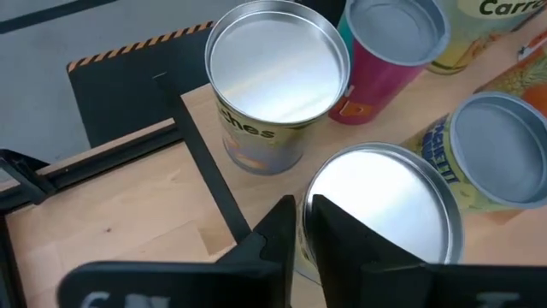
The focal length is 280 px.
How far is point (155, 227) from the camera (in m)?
0.327
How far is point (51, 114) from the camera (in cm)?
121.4
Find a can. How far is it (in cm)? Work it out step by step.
Location: (278, 58)
Edge pixels: (218, 98), (348, 67)
Apparent size = √((348 - 218)² + (98 - 67)²) = 134 px
Real size ≈ 6.2 cm
Depth = focal length × real size / apparent size = 280 × 6.2 / 134 = 13.0 cm
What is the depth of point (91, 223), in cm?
32.1
